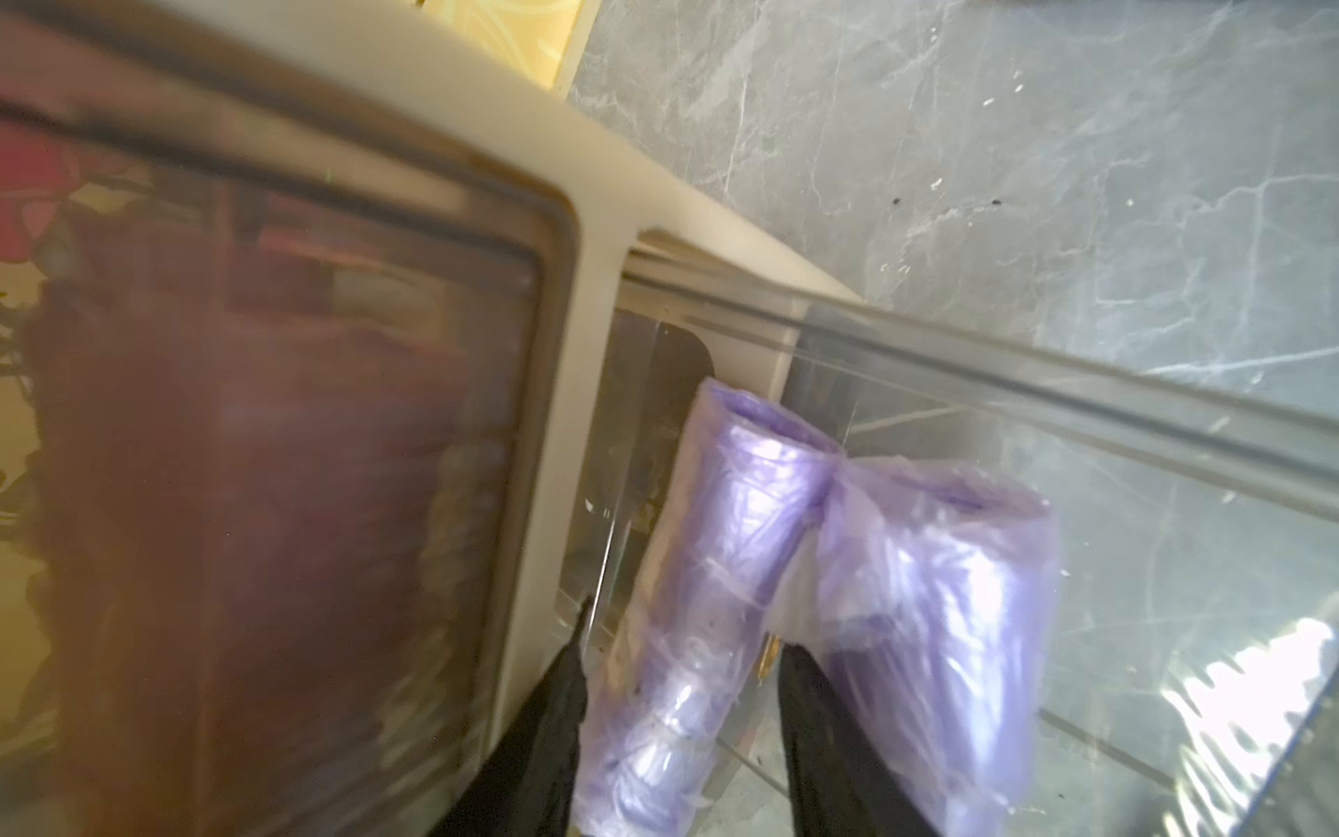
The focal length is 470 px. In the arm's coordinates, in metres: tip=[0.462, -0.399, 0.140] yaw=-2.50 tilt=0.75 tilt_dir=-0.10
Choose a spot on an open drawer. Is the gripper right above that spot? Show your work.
Open drawer: at (1088, 406)
Where the gripper would land: (675, 670)
Gap right in the picture ≈ 0.080 m
Gap up in the picture ≈ 0.050 m
Picture right, in the arm's axes = (cos(yaw), sin(yaw)) = (cos(-2.50), sin(-2.50)) = (-0.801, -0.598)
Picture up, in the arm's axes = (-sin(yaw), cos(yaw)) = (0.598, -0.801)
Move = gap right * picture right + gap up * picture up = 0.080 * (-0.801, -0.598) + 0.050 * (0.598, -0.801) = (-0.034, -0.088) m
Target = tip + move = (0.462, -0.399) + (-0.034, -0.088) = (0.428, -0.487) m
Distance to move = sqrt((-0.034)^2 + (-0.088)^2) = 0.094 m
Lined up (within 0.02 m)? 0.094 >= 0.02, so no
